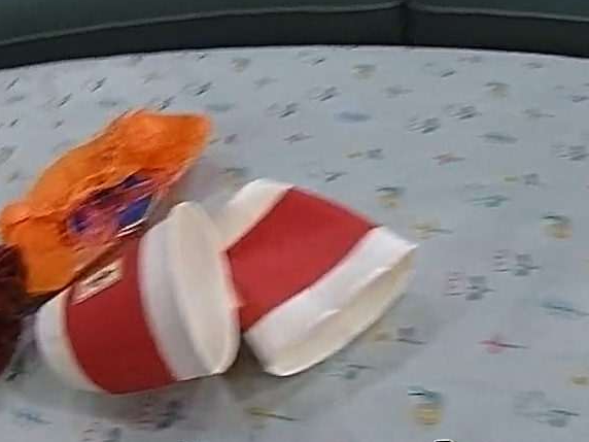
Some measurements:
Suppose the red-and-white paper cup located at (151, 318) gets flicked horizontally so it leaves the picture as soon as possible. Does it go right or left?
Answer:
left
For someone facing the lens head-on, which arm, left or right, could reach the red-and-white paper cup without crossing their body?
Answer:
right
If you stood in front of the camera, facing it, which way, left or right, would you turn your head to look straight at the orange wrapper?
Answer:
right
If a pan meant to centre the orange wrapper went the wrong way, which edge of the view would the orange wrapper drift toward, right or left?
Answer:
left
